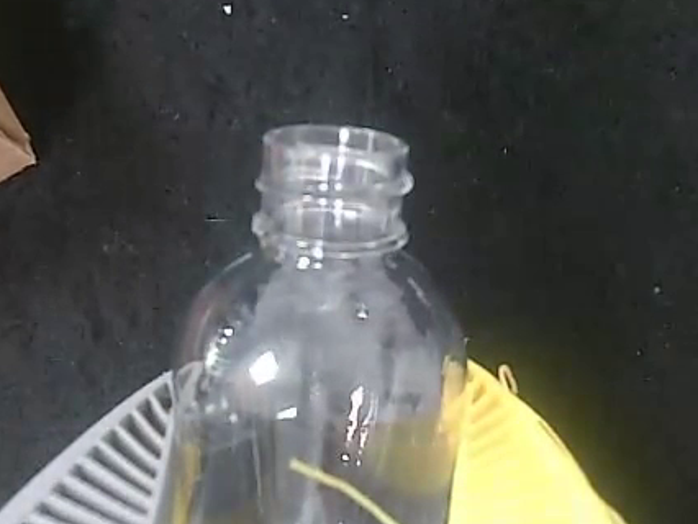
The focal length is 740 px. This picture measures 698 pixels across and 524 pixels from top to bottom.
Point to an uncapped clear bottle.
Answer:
(335, 190)

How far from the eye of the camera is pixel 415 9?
0.578ft

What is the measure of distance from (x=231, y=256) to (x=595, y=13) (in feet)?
0.33

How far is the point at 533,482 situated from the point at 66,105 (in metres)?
0.13

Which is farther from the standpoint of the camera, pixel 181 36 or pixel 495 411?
pixel 181 36

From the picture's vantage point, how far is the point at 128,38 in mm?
174

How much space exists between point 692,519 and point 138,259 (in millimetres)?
133

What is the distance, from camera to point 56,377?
163mm

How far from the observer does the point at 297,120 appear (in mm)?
172

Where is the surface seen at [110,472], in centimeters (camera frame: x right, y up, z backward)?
(-3.1, -2.7, -9.6)

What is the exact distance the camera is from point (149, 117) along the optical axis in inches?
6.76

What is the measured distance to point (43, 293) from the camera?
0.543 feet

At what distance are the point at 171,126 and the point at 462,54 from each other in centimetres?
6.9

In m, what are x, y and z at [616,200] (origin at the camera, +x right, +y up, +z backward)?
(0.060, 0.014, -0.171)

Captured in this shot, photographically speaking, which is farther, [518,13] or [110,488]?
[518,13]

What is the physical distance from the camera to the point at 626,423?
16.4cm

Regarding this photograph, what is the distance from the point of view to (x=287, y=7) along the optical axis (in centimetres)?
17.6

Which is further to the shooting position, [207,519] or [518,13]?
[518,13]
